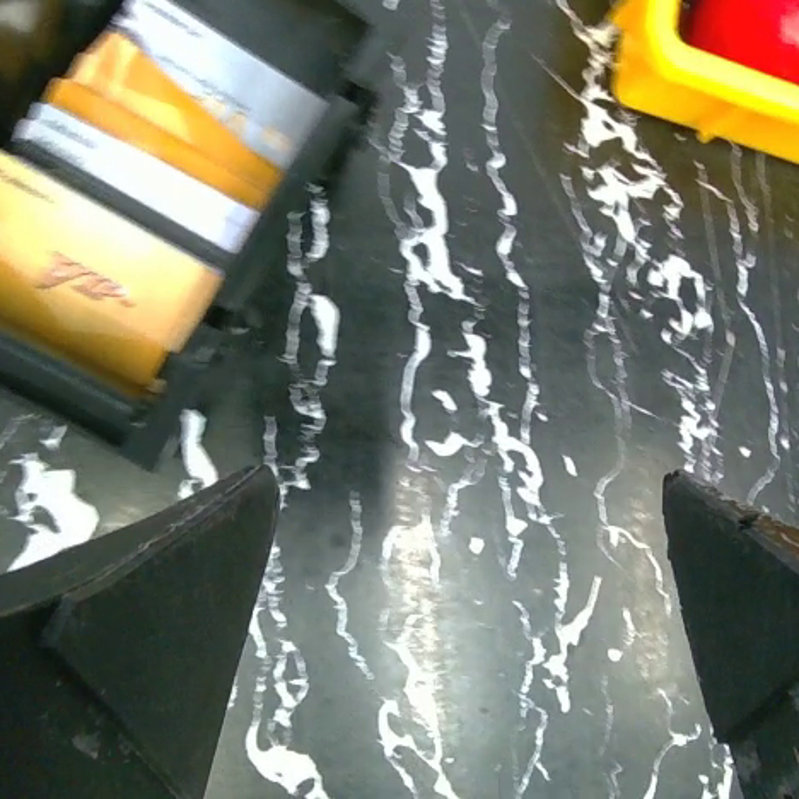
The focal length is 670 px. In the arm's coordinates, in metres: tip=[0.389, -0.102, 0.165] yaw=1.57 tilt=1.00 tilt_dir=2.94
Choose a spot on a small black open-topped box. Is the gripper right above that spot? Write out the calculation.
Small black open-topped box: pixel (291, 23)
Where the gripper would land: (365, 471)
Offset right in the picture ≈ -0.041 m
Offset up in the picture ≈ 0.168 m
Picture right, in the arm's axes = (cos(yaw), sin(yaw)) = (cos(1.57), sin(1.57)) = (0.001, 1.000)
Picture up, in the arm's axes = (-sin(yaw), cos(yaw)) = (-1.000, 0.001)
Move = offset right × picture right + offset up × picture up = -0.041 × (0.001, 1.000) + 0.168 × (-1.000, 0.001) = (-0.168, -0.041) m
Target = tip + move = (0.389, -0.102) + (-0.168, -0.041) = (0.221, -0.143) m
Length of the move = √((-0.168)² + (-0.041)²) = 0.173 m
Lined up (within 0.02 m)? 0.173 ≥ 0.02, so no
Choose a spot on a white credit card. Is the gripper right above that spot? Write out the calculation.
White credit card: pixel (185, 200)
Where the gripper would land: (365, 471)
Offset right in the picture ≈ -0.077 m
Offset up in the picture ≈ 0.103 m
Picture right, in the arm's axes = (cos(yaw), sin(yaw)) = (cos(1.57), sin(1.57)) = (0.001, 1.000)
Picture up, in the arm's axes = (-sin(yaw), cos(yaw)) = (-1.000, 0.001)
Move = offset right × picture right + offset up × picture up = -0.077 × (0.001, 1.000) + 0.103 × (-1.000, 0.001) = (-0.103, -0.077) m
Target = tip + move = (0.389, -0.102) + (-0.103, -0.077) = (0.286, -0.179) m
Length of the move = √((-0.103)² + (-0.077)²) = 0.129 m
Lined up (within 0.02 m)? 0.129 ≥ 0.02, so no
